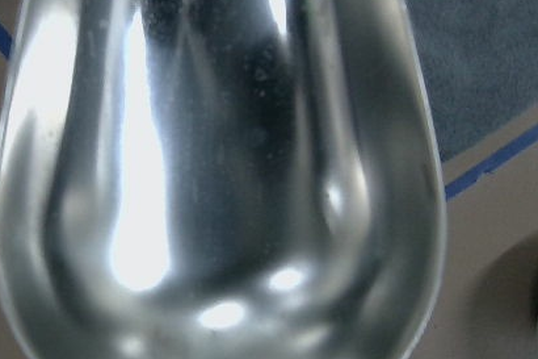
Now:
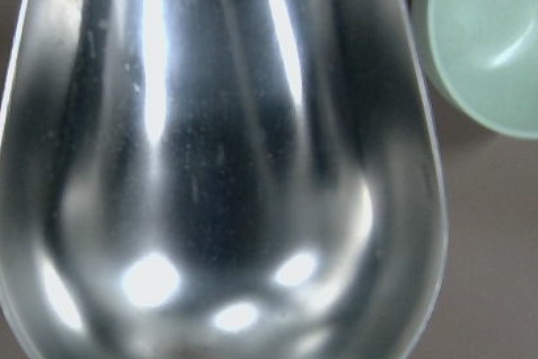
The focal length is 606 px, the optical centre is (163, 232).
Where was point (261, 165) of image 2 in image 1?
moved
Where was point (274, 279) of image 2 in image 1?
moved
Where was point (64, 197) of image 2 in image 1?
moved
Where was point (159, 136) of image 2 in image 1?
moved
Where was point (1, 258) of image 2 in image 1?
moved
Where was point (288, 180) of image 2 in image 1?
moved
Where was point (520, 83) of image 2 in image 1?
out of view
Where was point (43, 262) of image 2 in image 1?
moved
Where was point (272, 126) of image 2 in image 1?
moved
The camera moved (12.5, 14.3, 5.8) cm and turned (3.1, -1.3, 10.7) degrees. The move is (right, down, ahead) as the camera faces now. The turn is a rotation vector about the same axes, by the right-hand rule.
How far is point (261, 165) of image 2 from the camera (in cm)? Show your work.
Match in image 1: it moved, so can't triangulate
Estimated depth: about 15.8 cm
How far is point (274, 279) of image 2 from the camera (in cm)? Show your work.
Match in image 1: it moved, so can't triangulate
Estimated depth: about 15.5 cm
